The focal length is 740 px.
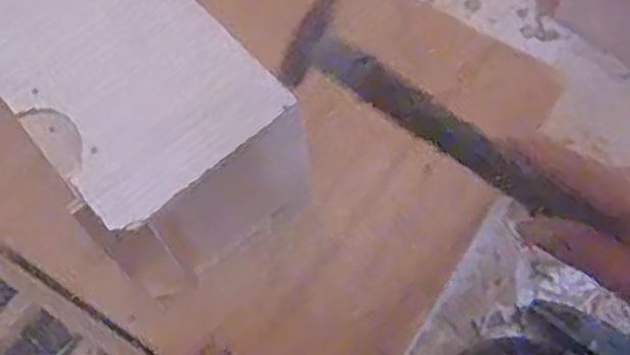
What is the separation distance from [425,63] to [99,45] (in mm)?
261

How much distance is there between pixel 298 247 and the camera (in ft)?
1.739

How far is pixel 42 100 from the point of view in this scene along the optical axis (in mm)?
438

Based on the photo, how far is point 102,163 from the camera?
422 mm

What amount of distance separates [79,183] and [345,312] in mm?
207

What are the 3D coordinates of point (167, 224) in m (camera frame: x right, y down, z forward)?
(-0.103, 0.032, 0.519)

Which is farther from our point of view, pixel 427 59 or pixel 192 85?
pixel 427 59

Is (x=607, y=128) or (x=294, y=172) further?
(x=607, y=128)

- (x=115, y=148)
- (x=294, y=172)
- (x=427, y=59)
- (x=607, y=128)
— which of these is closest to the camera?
(x=115, y=148)

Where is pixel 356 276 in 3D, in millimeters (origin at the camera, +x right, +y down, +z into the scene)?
(29, 70, 528)

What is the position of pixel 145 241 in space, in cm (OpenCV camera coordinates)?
(-11.8, 4.4, 51.8)

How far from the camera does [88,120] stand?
43.3cm

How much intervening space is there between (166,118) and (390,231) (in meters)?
0.188

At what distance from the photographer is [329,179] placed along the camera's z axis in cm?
53.9

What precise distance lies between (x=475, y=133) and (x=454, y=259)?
0.163 metres

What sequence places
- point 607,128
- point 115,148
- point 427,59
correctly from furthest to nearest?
point 607,128 > point 427,59 > point 115,148

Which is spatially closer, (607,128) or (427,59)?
(427,59)

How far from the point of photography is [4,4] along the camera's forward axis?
0.468 m

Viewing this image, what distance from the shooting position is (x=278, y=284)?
1.712ft

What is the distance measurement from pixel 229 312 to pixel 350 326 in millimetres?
84

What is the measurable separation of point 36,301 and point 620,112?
22.01 inches

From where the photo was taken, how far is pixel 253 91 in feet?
1.430

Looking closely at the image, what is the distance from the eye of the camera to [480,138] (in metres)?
0.393
